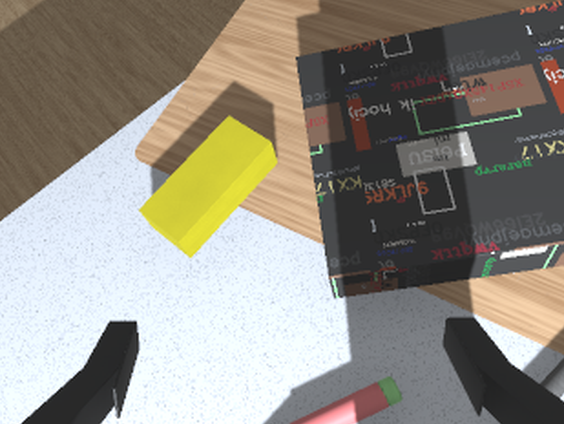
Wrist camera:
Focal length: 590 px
Where along the depth axis is the box located at x=535, y=143, counting from the camera? Approximately 37.4 cm.
Measured from the camera, is the block located at x=210, y=185 farther than the marker located at x=336, y=417? Reply YES or NO. YES.
In this photo, does the spot at x=464, y=8 lie less than 80 cm from the point the shot was taken from? Reply YES or NO. YES.
For this image, determine the depth of the spot at x=292, y=52. Approximately 49.1 cm.
What is the distance between the camera and the spot at x=515, y=276? Approximately 37.6 cm.
Figure out whether the spot at x=97, y=150 or the spot at x=112, y=48 is nearer the camera. The spot at x=97, y=150.
Find the distance between the spot at x=227, y=110 and the camera. Approximately 47.5 cm.
How distant is the spot at x=292, y=52 from the block located at x=210, y=185? Approximately 15.1 cm.
